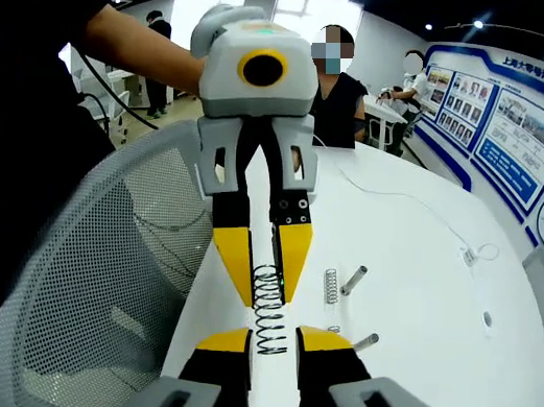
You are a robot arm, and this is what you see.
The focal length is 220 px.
How far do you reckon the pin at (353, 279) is from the spot at pixel (229, 44)? Roughly is fine.
Close to 0.28 m.
Ranking the spot at pixel (313, 69) and the pin at (353, 279) by distance from the camera, which comes out farther?
The pin at (353, 279), it's more distant.
How far away does the spot at pixel (196, 51) sit from the point where this was shot? Roughly is fine.
Close to 0.12 m.
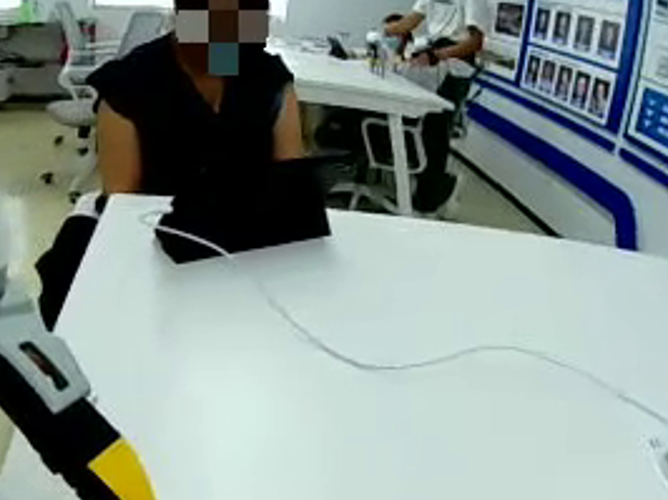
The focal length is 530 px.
How far do you reckon the spot at pixel (6, 486) is from the spot at pixel (593, 207)? Roughly is fine.
Close to 3.11 m.
Ranking the spot at pixel (593, 207) and the spot at pixel (6, 486) by distance from the camera, which comes out farther?
The spot at pixel (593, 207), it's more distant.
How far away does the spot at pixel (3, 69) sit from the point where this was shot? Roughly is fine.
Close to 3.73 m.
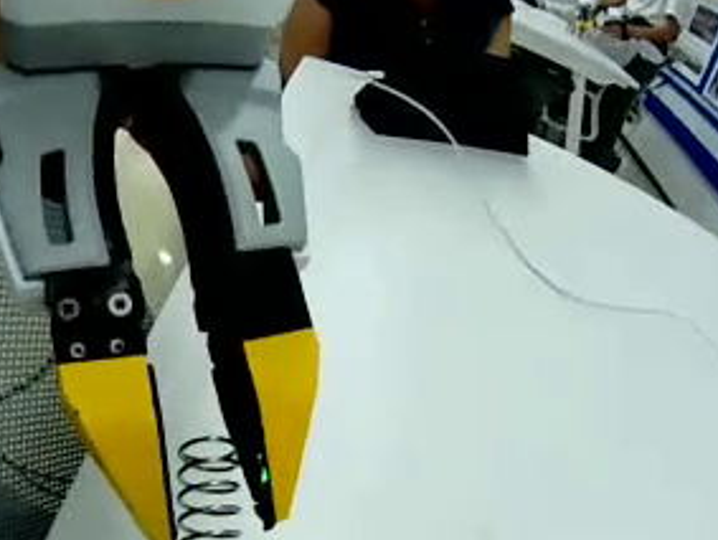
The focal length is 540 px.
How far do you reckon the spot at pixel (577, 465) is from the spot at pixel (376, 282)? Roughly is fine.
Close to 0.18 m.
How far away does the spot at pixel (627, 437) sit from the point where this was shot? Roughly is fine.
Close to 0.34 m.
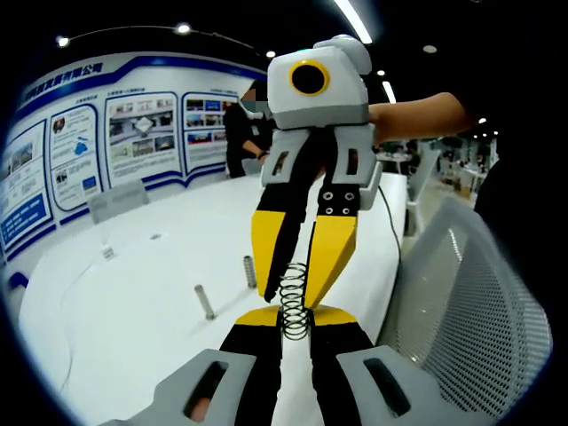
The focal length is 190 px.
How far do you reckon the spot at pixel (322, 287) is from the spot at pixel (179, 73)? Roughly is fine.
Close to 2.73 m.
How far away does the spot at pixel (199, 90) sit from the point where this was shot? Roughly is fine.
Close to 1.85 m.
